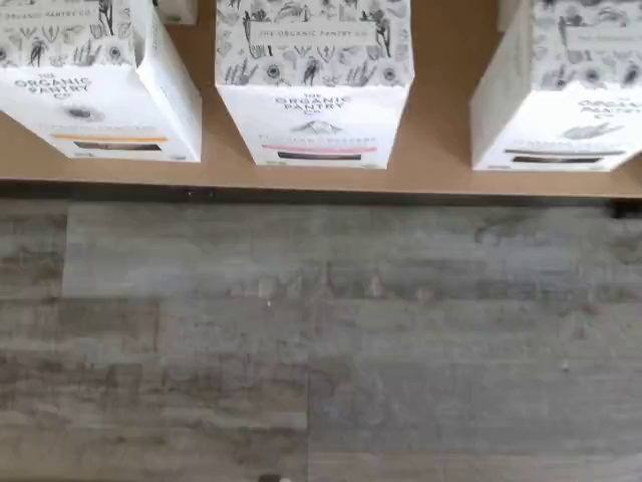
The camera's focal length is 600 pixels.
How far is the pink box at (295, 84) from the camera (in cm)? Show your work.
Physical span ~ 11.9 cm
Opposite edges: (216, 84), (410, 84)
Span in the image = 410 - 216 = 194 px
Depth = focal length * physical span / span in the image = 600 * 11.9 / 194 = 36.8 cm
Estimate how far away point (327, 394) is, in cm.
58.4
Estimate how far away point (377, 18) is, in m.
0.369
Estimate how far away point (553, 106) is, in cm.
39.0
